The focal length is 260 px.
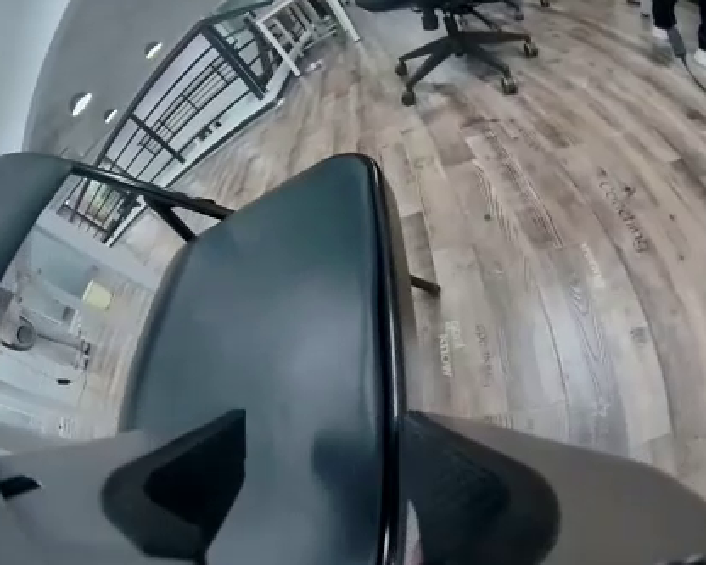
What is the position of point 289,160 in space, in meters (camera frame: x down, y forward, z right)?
(-0.653, 1.251, -0.325)

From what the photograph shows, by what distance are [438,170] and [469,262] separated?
34.0 cm

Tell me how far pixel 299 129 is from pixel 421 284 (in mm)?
1372

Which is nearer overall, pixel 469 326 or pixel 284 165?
pixel 469 326

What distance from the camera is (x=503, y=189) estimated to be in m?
0.611

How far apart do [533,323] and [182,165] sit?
3.594 meters

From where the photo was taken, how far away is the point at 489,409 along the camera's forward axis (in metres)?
0.414

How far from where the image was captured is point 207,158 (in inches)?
91.96

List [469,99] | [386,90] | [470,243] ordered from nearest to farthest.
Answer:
[470,243] < [469,99] < [386,90]

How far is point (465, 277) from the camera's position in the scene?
0.555m

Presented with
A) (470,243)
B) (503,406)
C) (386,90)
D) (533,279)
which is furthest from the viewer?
(386,90)

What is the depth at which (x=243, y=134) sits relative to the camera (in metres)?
2.062

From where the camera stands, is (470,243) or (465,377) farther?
(470,243)

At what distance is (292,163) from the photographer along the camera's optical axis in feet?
3.992

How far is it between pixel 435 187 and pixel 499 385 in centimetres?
54.5

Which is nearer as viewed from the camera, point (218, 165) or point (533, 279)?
point (533, 279)

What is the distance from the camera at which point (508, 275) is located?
1.680ft

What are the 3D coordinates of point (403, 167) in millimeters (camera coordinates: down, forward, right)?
(-385, 819, 173)

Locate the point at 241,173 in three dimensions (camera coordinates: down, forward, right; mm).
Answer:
(-737, 1530, -727)

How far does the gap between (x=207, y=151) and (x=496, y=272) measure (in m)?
2.989

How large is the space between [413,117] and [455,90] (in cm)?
23.6

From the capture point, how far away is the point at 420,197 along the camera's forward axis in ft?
2.368

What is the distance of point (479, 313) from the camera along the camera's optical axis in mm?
506
